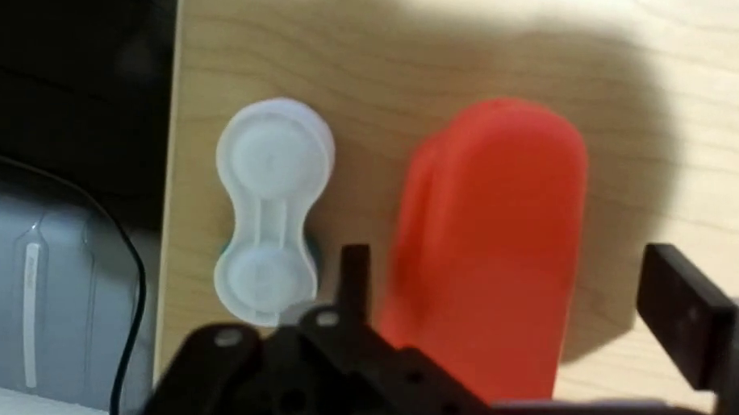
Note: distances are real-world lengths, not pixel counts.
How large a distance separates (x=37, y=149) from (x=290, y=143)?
74.7 centimetres

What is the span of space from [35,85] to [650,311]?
0.791 meters

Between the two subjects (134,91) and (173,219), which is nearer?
(173,219)

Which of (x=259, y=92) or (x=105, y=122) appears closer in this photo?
(x=259, y=92)

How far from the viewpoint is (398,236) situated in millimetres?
162

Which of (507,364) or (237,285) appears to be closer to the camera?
(507,364)

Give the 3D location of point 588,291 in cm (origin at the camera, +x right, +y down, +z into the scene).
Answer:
(7.0, 2.7, 18.6)

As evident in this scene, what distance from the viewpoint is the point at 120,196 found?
2.639 feet

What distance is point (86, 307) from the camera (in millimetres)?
886

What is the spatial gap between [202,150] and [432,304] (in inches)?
3.24

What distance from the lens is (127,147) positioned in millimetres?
776

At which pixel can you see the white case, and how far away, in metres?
[273,205], 0.166 metres

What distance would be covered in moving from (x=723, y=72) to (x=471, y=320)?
0.318ft

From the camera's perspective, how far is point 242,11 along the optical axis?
162mm

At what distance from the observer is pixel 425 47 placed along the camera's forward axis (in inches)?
6.33

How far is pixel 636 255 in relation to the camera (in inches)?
7.08

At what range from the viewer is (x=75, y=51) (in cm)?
73.5

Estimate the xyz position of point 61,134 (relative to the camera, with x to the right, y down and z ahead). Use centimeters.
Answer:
(-39.0, -9.3, 77.6)
